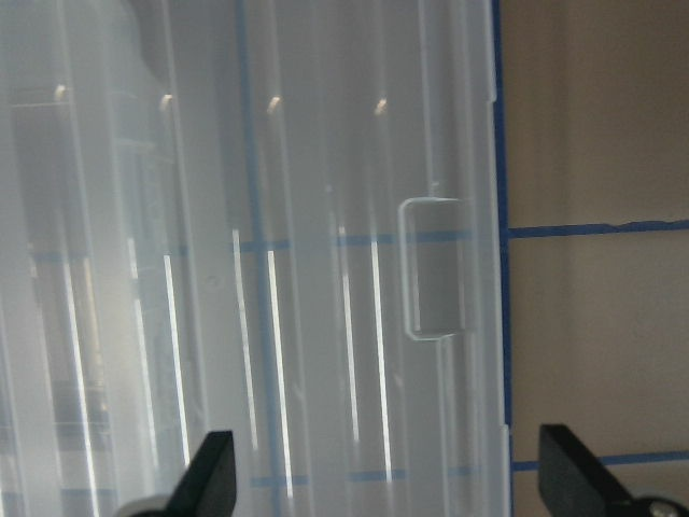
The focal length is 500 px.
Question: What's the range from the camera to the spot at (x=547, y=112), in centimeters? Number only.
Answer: 47.5

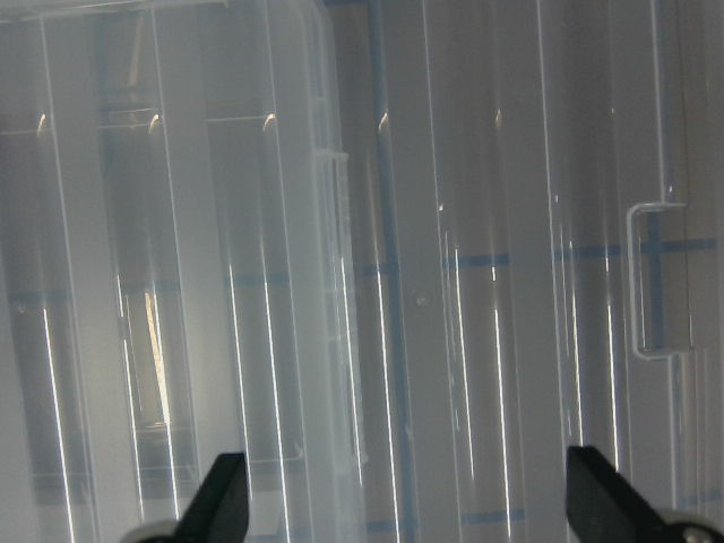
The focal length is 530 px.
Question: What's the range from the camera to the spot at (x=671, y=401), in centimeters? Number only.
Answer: 48.7

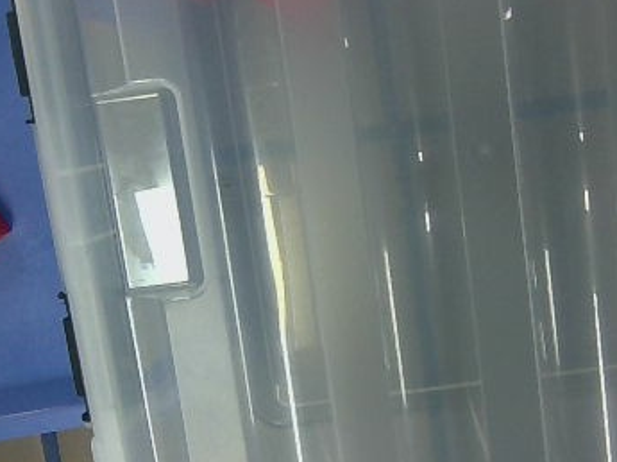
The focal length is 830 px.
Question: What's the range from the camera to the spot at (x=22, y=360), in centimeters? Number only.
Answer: 51.2

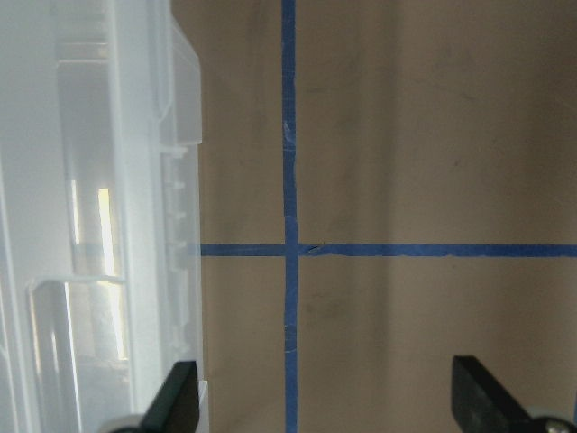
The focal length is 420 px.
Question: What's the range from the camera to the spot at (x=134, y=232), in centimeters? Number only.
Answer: 15.9

